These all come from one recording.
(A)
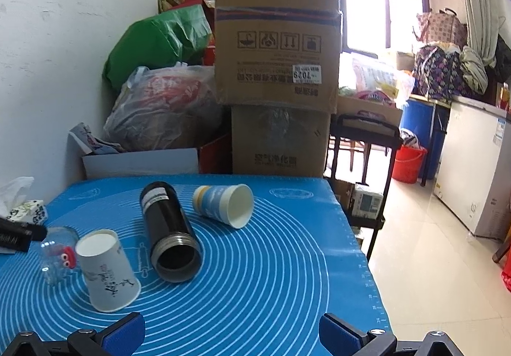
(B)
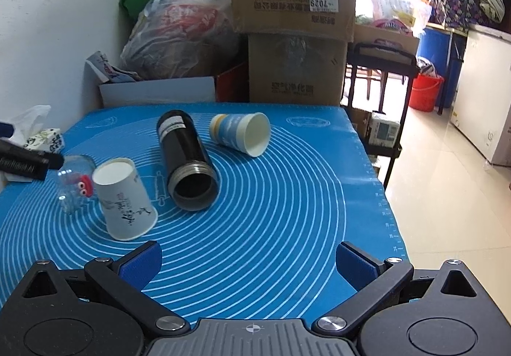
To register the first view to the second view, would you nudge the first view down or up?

up

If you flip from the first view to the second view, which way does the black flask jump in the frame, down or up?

up

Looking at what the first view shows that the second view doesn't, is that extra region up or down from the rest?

up

